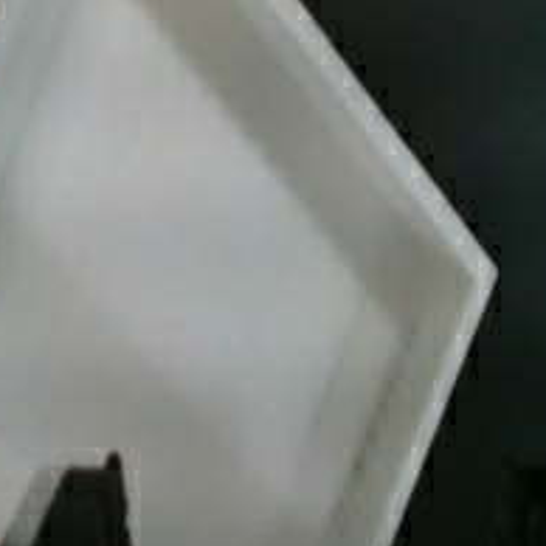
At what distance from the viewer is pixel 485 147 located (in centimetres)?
16.8

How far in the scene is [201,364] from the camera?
16.4 centimetres

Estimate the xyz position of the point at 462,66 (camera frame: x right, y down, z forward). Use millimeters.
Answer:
(71, -44, 165)

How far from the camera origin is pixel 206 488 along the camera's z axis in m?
0.167

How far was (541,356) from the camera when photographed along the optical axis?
6.93 inches

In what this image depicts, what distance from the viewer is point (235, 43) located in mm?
154

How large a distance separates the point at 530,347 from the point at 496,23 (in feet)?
0.237

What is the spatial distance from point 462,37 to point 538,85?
33 millimetres

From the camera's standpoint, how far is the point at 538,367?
0.578 ft

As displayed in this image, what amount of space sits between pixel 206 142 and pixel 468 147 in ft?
0.322

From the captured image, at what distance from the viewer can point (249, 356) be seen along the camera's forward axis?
0.165m

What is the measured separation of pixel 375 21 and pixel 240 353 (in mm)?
84

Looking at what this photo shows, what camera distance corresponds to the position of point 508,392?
0.576ft

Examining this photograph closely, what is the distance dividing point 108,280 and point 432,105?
12.3 centimetres

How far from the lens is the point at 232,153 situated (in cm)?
16.0

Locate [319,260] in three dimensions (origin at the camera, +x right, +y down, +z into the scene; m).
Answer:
(0.017, -0.003, 0.165)

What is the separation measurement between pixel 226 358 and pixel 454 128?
98 mm

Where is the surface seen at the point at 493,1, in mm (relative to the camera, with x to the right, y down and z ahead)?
(83, -57, 165)
